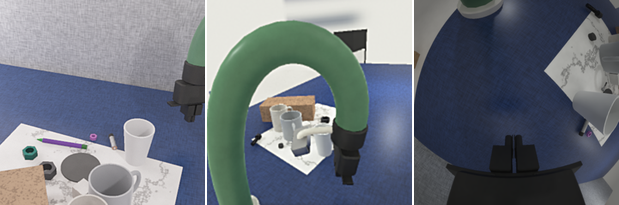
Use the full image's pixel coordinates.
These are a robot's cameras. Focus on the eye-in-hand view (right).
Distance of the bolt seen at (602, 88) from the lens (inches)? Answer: Approximately 6.8 inches.
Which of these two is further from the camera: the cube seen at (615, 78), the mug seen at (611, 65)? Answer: The more distant is the cube.
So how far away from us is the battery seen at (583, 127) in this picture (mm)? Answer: About 193 millimeters from the camera.
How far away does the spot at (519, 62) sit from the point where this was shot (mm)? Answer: It's 147 millimeters away.
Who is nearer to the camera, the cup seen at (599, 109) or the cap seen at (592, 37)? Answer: The closer one is the cup.
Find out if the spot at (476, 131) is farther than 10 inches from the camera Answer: Nope
